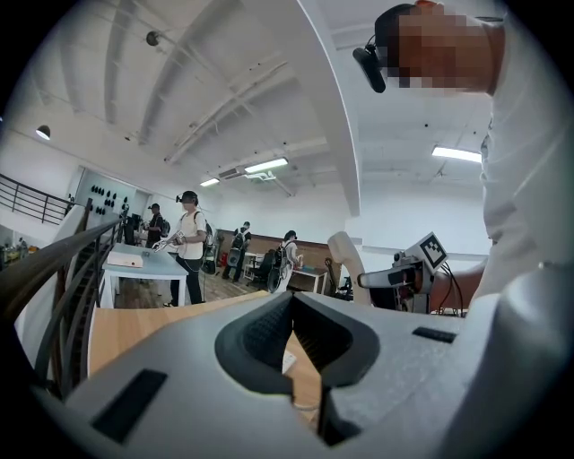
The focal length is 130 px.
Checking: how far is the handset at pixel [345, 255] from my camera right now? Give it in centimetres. roughly 22 centimeters
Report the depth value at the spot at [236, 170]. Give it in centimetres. roughly 315 centimeters
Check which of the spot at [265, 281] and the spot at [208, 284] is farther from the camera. the spot at [265, 281]
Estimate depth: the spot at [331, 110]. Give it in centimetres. roughly 75 centimeters
